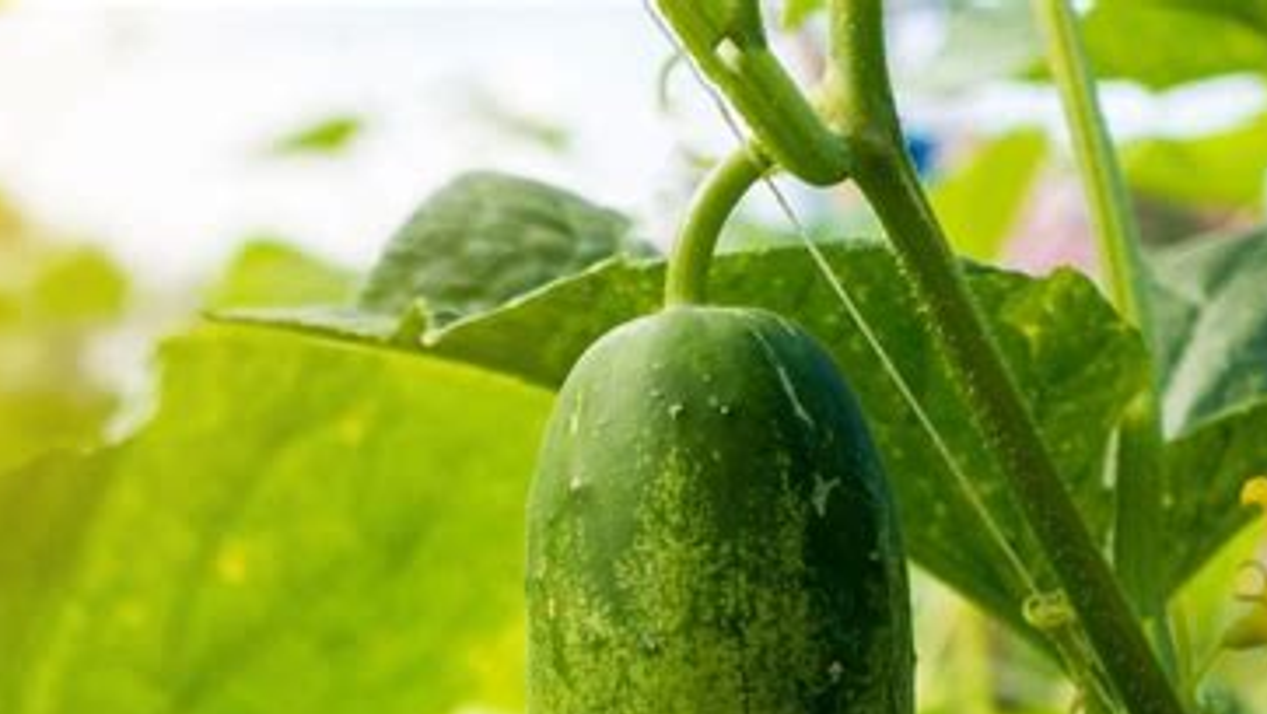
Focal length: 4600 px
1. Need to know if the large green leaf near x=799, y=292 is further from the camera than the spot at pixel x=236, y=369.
no
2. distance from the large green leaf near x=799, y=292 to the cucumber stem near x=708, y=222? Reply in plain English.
The large green leaf near x=799, y=292 and the cucumber stem near x=708, y=222 sit about 3.1 in from each other.
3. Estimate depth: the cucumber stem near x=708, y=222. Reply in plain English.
Along the camera's viewing axis, the cucumber stem near x=708, y=222 is 22.5 in out.
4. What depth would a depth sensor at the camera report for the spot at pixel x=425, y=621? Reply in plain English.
Judging by eye, the spot at pixel x=425, y=621 is 34.3 in from the camera.
